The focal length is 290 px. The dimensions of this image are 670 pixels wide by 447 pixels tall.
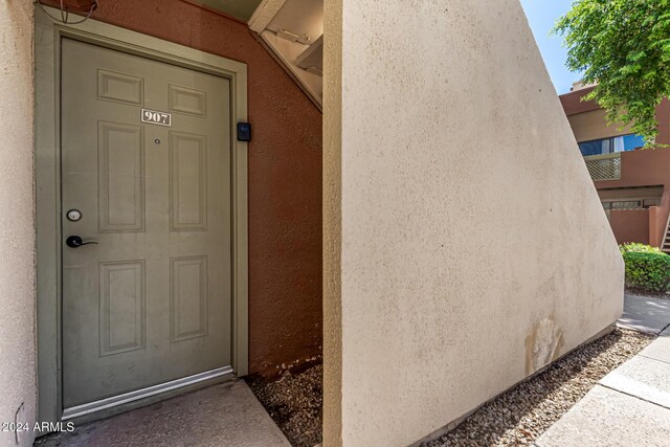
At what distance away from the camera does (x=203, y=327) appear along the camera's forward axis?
7.05 ft

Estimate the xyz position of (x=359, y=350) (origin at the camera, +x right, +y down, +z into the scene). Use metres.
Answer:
(0.11, 0.56, 1.29)

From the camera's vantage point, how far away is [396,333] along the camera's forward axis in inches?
56.1

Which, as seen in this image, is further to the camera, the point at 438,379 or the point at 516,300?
the point at 516,300

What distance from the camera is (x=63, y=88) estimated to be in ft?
5.65

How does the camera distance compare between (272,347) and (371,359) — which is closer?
(371,359)

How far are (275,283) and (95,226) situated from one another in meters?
1.26

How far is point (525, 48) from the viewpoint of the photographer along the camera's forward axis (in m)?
2.13

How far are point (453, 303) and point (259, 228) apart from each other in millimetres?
1509

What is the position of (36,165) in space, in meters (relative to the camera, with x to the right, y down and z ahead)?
(-1.65, -0.32, 1.60)

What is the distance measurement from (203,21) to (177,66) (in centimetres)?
38

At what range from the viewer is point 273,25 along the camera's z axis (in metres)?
2.21

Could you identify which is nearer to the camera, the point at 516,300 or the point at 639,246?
the point at 516,300

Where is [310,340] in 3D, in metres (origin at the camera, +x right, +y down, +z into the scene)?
(-0.22, 1.06, 2.62)

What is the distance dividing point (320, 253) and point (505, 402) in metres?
1.77

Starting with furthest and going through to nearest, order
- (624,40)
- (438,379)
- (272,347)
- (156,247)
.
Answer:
1. (624,40)
2. (272,347)
3. (156,247)
4. (438,379)

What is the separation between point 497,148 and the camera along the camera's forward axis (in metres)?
1.92

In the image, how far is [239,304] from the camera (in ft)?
7.27

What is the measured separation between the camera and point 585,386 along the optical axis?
231cm

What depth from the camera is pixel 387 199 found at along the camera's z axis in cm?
138

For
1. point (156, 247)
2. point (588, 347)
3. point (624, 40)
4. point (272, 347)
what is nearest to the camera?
point (156, 247)

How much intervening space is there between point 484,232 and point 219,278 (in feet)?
6.22

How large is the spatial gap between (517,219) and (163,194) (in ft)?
8.15
